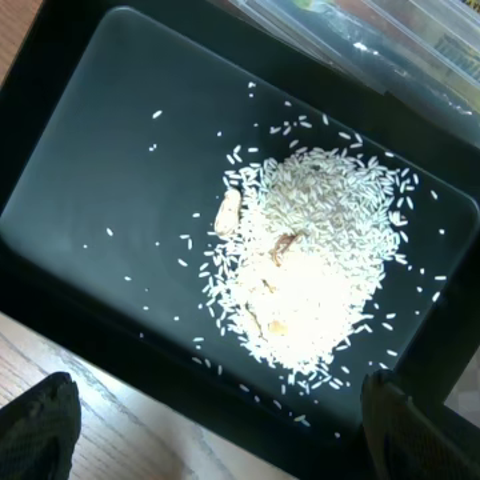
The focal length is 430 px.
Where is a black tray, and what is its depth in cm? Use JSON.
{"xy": [99, 184], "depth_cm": 25.4}
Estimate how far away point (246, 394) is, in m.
0.257
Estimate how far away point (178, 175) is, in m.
0.251
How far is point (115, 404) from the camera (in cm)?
26.4
